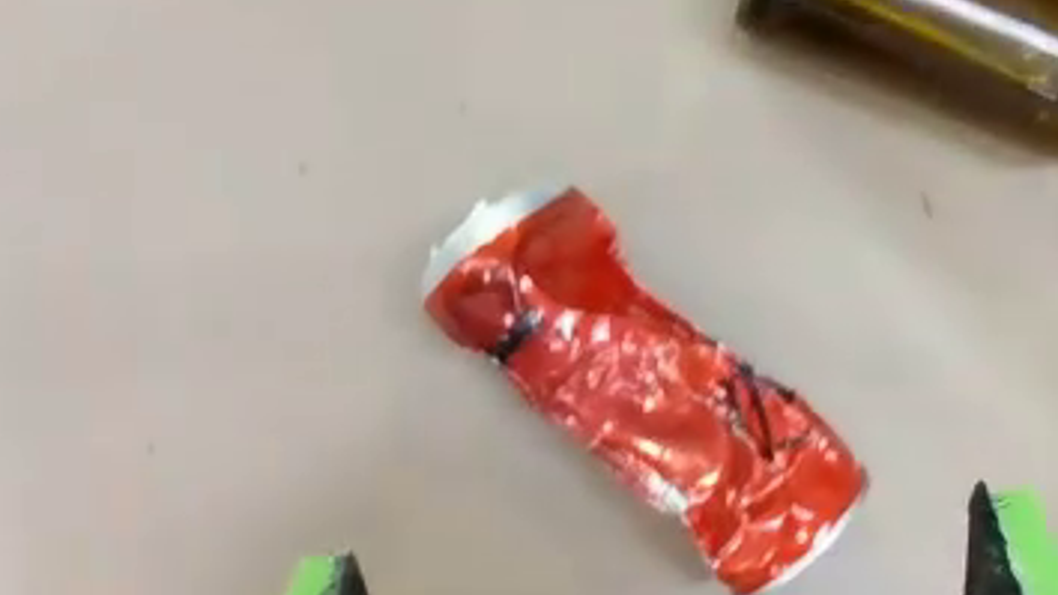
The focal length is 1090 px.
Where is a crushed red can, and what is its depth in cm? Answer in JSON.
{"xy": [718, 446], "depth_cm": 27.4}
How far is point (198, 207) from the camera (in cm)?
30.9
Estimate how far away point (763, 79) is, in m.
0.33
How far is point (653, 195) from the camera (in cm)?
32.3
